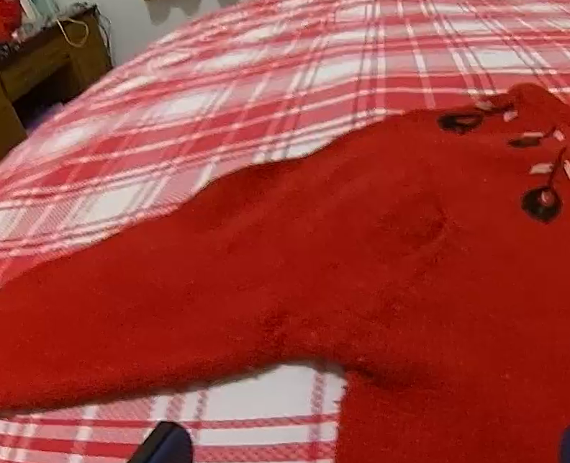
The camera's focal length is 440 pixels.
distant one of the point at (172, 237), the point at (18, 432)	The point at (172, 237)
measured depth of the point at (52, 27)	172.6 centimetres
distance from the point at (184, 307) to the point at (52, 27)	213.7 centimetres
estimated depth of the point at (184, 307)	20.2 centimetres
